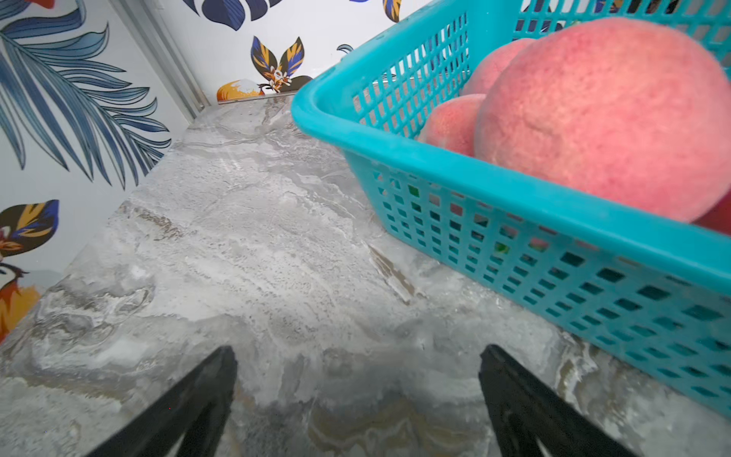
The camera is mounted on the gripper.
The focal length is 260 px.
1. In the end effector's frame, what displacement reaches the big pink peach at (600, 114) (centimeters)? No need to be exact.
7 centimeters right, 8 centimeters up, 2 centimeters forward.
